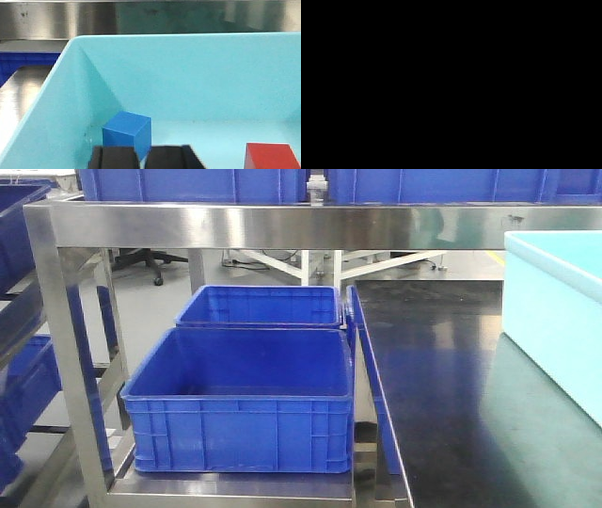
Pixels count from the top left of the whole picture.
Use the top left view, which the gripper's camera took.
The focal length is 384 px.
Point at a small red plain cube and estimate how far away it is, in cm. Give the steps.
Position in the image: (272, 163)
Edge pixels: (244, 164), (300, 164)
Size in pixels = 300 − 244 = 56 px
Physical size ≈ 4.3 cm
Depth = focal length × physical size / size in pixels = 384 × 4.3 / 56 = 29.5 cm
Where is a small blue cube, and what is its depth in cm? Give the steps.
Position in the image: (127, 135)
Edge pixels: (107, 122), (151, 142)
Size in pixels = √((151 − 107)² + (142 − 122)²) = 48 px
Physical size ≈ 4.6 cm
Depth = focal length × physical size / size in pixels = 384 × 4.6 / 48 = 36.8 cm
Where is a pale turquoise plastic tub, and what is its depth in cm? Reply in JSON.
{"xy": [218, 76], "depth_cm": 40.6}
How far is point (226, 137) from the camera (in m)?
0.39
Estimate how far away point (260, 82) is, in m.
0.41
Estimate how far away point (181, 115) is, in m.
0.42
